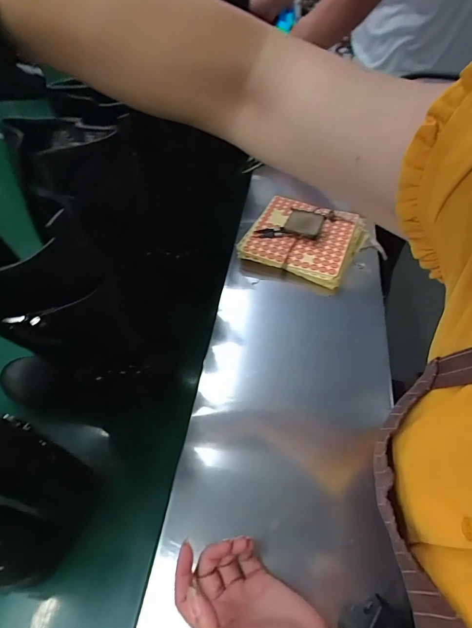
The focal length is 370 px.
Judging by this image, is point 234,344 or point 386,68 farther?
point 386,68

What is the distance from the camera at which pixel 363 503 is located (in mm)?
475

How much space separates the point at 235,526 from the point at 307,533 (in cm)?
16.0

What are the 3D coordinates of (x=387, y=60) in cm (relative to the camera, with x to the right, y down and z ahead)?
(38.5, -64.6, 94.2)

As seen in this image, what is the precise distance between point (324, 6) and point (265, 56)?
0.737 metres

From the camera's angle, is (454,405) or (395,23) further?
(395,23)

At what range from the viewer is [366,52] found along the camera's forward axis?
964mm

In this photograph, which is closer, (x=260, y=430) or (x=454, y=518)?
(x=454, y=518)

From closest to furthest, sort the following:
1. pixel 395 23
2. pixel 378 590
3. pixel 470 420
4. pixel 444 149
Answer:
1. pixel 444 149
2. pixel 470 420
3. pixel 378 590
4. pixel 395 23

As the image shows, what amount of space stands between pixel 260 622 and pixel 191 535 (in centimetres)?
59.1

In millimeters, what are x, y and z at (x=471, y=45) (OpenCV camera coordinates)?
(551, -629, 865)

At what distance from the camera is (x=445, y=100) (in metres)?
0.211

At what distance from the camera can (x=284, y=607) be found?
30.4 centimetres

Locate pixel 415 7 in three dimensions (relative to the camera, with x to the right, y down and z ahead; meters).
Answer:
(0.406, -0.696, 0.839)

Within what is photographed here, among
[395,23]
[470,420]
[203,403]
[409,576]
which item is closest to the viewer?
[470,420]

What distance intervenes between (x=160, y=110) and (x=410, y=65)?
3.039 ft

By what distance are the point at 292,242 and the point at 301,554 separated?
66.6 centimetres

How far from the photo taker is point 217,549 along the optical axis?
32.4 centimetres

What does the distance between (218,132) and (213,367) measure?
1.881ft

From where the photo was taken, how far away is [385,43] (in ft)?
3.055

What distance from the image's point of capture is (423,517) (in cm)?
26.5

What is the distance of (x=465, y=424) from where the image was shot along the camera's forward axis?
9.70 inches

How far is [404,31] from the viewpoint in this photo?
0.891 metres
